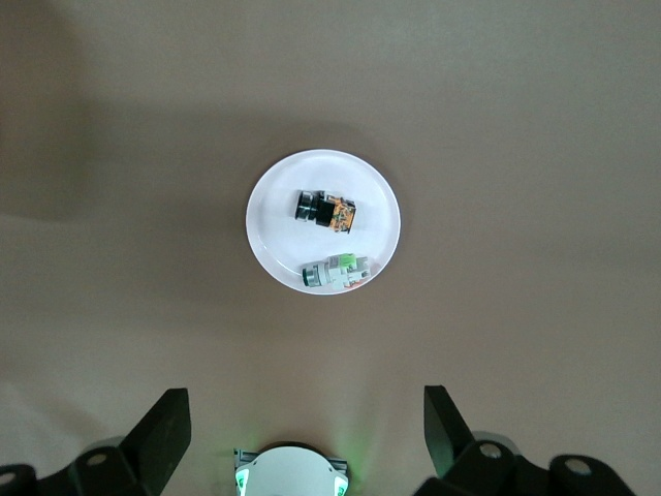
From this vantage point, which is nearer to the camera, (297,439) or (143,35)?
(143,35)

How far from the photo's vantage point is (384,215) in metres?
0.483

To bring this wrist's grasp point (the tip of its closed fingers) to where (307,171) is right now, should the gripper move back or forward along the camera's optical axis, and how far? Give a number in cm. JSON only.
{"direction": "forward", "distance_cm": 30.2}

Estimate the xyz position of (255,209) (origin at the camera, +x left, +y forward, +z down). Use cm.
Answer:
(9.2, 47.9, -4.8)

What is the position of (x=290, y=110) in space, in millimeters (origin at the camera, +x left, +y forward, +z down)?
(47, 442, -155)

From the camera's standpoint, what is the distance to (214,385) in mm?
599

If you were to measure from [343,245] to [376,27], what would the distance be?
0.245 m

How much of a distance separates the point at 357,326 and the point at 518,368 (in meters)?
0.246

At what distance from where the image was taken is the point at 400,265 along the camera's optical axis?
1.689ft

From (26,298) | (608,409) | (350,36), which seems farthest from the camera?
(608,409)

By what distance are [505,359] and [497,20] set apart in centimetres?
43.2

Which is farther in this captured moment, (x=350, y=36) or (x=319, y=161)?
(x=319, y=161)

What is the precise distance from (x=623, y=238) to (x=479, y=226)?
18.2 cm

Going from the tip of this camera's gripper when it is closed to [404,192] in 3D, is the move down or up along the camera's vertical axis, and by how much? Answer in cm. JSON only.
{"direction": "up", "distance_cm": 12.8}

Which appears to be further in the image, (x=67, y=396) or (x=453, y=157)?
(x=67, y=396)

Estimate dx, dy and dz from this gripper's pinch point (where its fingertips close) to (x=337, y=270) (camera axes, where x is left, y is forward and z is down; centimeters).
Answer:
(-1.6, 31.7, -3.5)

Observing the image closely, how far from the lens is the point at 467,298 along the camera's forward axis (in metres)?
0.532

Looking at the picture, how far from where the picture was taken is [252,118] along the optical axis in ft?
1.465

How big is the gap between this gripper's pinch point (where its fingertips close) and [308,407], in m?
0.486

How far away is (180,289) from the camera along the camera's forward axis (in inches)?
21.05

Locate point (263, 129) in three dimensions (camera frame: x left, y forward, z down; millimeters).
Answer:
(78, 451, -136)

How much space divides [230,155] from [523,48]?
0.336 meters

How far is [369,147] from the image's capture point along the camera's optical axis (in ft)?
1.499

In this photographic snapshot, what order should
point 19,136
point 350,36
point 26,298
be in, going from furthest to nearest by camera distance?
point 26,298
point 19,136
point 350,36

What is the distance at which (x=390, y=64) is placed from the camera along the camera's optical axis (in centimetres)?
42.2

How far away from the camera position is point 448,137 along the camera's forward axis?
451 millimetres

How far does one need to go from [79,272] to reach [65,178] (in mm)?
127
